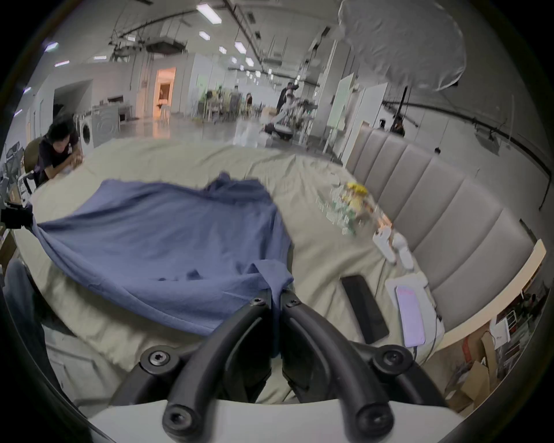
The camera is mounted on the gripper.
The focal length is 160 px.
I want to know how far the spot at pixel (x=331, y=248) is from the camera. Report lengths in centimeters. Round it. Tell me briefly.
40 centimetres.
depth of the spot at pixel (x=176, y=216)
Report lengths in centimeters. Round it. Tell me briefly.
The spot at pixel (x=176, y=216) sits about 36 centimetres away.
Is the spot at pixel (x=365, y=119) more remote from the camera than the spot at pixel (x=212, y=123)?
Nope.
Is the spot at pixel (x=325, y=183) nearer to the point the photo was taken from than the spot at pixel (x=336, y=100)?
Yep.
distance camera the spot at pixel (x=343, y=217)
Report lengths in centimeters. Round it. Tell me briefly.
51 centimetres.
